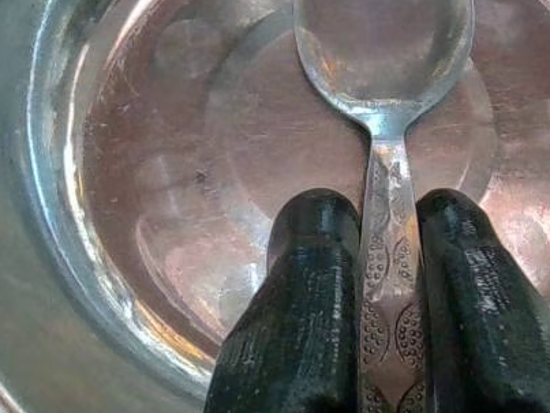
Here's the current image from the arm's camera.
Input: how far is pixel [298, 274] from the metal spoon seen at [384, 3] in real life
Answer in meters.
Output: Looks like 0.066 meters.
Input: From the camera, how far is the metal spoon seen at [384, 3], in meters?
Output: It's roughly 0.110 meters from the lens.
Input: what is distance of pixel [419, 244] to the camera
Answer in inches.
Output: 3.5 inches from the camera.
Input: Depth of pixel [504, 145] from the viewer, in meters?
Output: Around 0.122 meters.
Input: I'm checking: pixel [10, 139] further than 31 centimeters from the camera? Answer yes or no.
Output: No
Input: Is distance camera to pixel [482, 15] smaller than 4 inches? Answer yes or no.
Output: No
